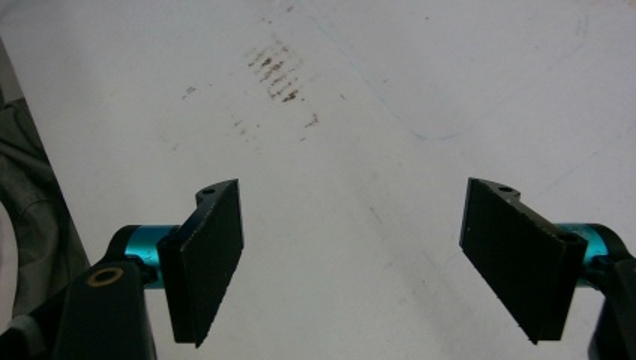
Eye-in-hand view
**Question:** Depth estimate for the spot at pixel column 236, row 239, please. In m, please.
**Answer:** 0.098 metres.

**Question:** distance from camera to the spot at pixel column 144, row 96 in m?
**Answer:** 0.329 metres.

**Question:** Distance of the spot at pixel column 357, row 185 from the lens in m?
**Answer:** 0.269 metres.

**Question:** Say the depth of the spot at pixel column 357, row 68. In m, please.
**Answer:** 0.294 metres.

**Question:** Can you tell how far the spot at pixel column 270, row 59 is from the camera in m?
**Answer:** 0.312 metres.

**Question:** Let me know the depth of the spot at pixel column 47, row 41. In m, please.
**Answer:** 0.375 metres.

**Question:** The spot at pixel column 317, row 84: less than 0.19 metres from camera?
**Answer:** Nope.

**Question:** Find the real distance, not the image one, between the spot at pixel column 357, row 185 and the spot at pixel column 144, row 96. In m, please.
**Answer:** 0.234 metres.

